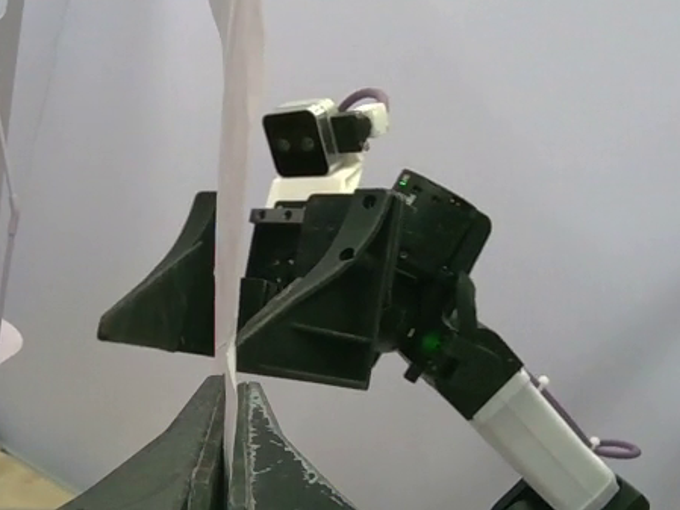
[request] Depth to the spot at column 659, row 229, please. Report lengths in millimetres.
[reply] Approximately 766 millimetres
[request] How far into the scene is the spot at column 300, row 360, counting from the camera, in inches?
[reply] Approximately 12.0 inches
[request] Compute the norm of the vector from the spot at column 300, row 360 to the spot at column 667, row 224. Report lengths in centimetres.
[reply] Approximately 59.8 centimetres
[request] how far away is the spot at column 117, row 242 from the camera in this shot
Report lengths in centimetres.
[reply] Approximately 96.0 centimetres
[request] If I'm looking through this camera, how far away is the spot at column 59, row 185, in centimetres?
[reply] Approximately 97.8 centimetres
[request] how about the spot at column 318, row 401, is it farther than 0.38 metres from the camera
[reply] Yes
